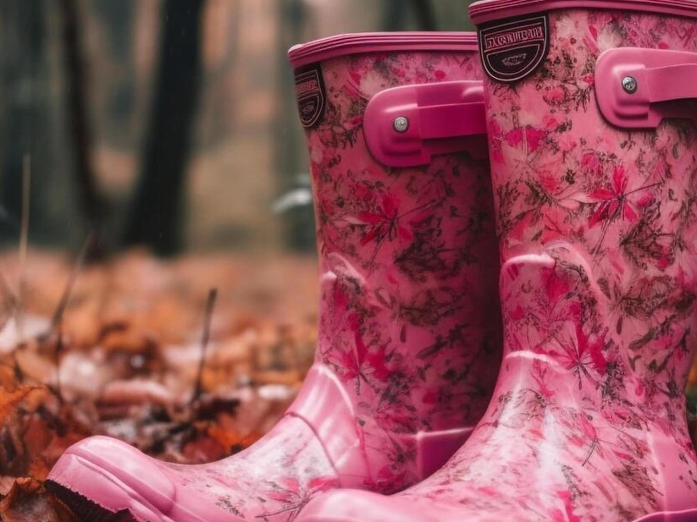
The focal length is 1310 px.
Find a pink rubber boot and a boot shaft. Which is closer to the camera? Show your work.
Pink rubber boot: at (565, 324), depth ≈ 67.5 cm
Boot shaft: at (404, 234), depth ≈ 76.1 cm
Compare the depths: 67.5 < 76.1
Closer to the camera: pink rubber boot
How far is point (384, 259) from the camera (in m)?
0.763
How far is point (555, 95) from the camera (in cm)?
66.7
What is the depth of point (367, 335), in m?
0.764
